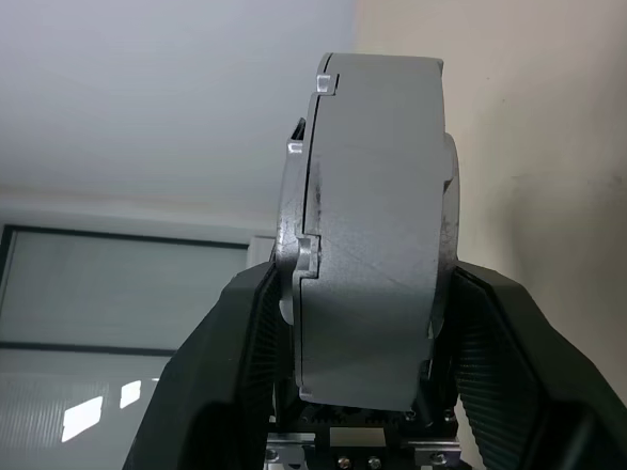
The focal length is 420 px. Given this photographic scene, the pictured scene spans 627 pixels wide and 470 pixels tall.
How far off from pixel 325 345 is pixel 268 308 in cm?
1.7

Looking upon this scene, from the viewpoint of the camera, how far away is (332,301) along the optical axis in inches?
3.26

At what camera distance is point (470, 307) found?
77 mm

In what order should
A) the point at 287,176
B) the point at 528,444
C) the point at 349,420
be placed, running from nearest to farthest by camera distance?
the point at 528,444 < the point at 287,176 < the point at 349,420

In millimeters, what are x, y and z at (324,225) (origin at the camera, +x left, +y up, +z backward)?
(-2, 2, -82)

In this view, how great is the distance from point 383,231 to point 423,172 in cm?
1.4

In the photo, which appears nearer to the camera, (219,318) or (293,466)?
(219,318)

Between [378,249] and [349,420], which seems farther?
[349,420]

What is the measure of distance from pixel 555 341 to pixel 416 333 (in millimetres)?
24

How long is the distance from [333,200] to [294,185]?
10 millimetres

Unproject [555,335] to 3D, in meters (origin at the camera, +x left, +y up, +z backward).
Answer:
(-0.039, -0.016, -0.067)

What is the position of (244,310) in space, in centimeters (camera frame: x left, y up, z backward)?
(1.2, -1.3, -7.0)

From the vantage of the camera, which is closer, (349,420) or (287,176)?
(287,176)

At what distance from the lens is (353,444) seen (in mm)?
136

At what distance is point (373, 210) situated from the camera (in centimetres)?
8.1

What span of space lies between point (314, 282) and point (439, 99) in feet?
0.15

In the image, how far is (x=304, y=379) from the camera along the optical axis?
9.2cm

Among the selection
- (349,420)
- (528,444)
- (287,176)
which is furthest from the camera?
(349,420)

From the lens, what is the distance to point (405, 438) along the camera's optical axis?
0.449 ft

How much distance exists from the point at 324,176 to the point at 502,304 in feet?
0.13

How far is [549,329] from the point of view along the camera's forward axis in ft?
0.22

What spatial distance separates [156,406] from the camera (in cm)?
6.2

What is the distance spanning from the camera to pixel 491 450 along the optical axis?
0.237 ft
